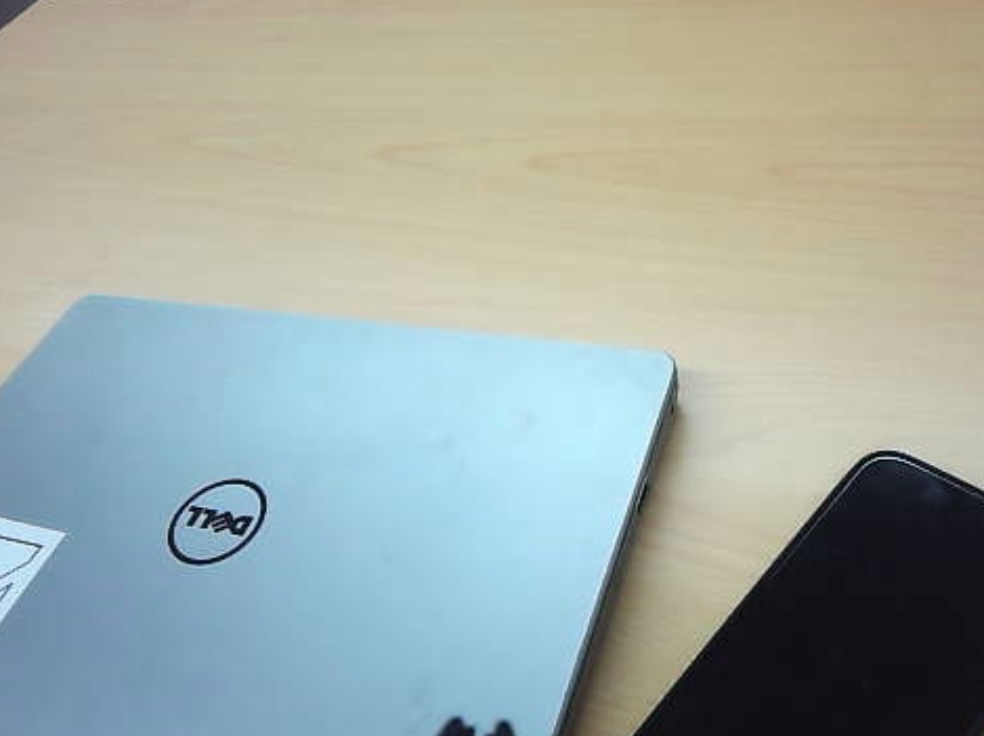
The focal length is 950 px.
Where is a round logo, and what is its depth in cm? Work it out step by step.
Location: (217, 521)
Edges: (168, 545), (266, 497)
Size in the image = √((266 - 168)² + (545 - 497)²) = 109 px
True size ≈ 4.1 cm
Depth = focal length × true size / size in the image = 950 × 4.1 / 109 = 35.7 cm
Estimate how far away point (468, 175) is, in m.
0.549
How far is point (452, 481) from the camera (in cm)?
37.1
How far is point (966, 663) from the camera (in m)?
0.296
